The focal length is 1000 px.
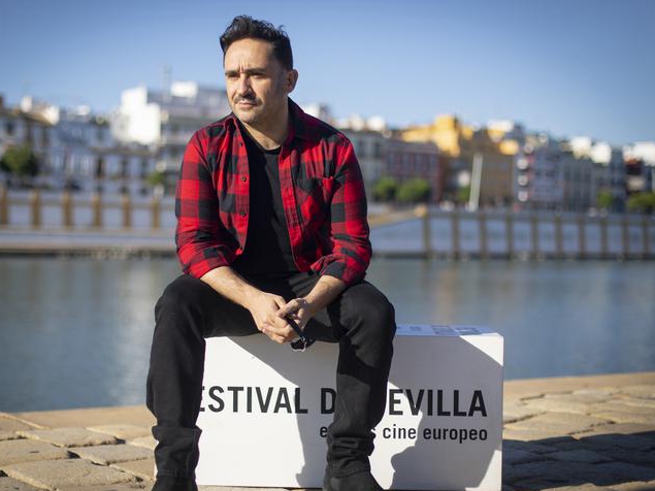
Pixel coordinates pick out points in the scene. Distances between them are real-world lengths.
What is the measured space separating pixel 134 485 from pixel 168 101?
212 ft

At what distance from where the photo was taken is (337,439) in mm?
2384

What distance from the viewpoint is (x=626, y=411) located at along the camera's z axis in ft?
12.8

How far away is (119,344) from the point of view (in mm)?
11783

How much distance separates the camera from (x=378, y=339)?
2356 mm

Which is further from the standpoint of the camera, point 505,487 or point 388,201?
point 388,201

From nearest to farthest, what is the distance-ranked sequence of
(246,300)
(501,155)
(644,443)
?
(246,300)
(644,443)
(501,155)

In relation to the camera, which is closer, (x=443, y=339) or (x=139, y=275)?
(x=443, y=339)

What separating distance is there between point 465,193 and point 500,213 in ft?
48.3

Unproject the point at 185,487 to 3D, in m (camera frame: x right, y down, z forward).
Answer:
(-0.31, 0.53, 2.20)

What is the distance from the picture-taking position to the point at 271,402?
8.35 ft

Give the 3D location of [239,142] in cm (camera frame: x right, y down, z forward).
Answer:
(-22, -26, 251)

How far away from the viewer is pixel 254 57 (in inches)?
98.2

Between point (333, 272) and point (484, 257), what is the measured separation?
56.0 m

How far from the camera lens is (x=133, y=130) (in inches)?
2598

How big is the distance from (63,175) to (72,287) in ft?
115

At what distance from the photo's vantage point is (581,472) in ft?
9.01

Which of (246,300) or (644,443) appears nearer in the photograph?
(246,300)

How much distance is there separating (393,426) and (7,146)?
55748 millimetres

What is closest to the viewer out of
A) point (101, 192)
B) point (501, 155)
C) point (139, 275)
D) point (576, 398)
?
point (576, 398)

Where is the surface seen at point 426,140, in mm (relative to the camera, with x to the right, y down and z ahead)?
(7646, -8088, 77964)

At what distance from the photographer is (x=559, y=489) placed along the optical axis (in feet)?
8.30

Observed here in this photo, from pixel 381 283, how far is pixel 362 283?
25392 mm
